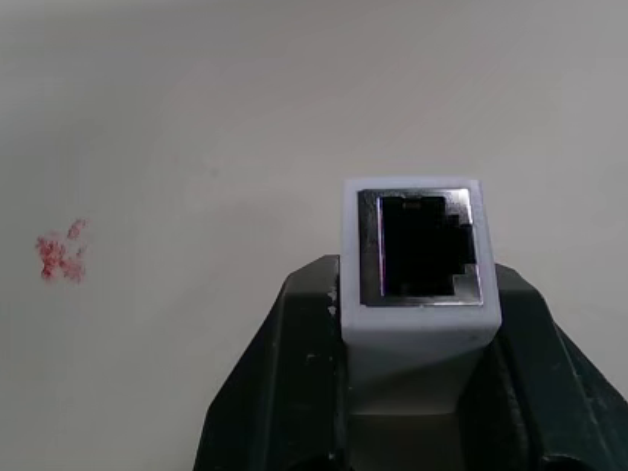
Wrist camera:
Question: Depth to the white coupler @ x=416, y=265, please. Give it in centimeters. Just the number.
Answer: 7.4

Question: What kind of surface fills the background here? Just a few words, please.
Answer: A plain, pale grey surface with a red smudge

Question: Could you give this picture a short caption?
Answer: Dark gripper jaws around a white socket block

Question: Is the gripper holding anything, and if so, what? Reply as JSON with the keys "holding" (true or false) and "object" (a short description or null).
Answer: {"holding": true, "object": "white block with a metal-lined rectangular socket"}

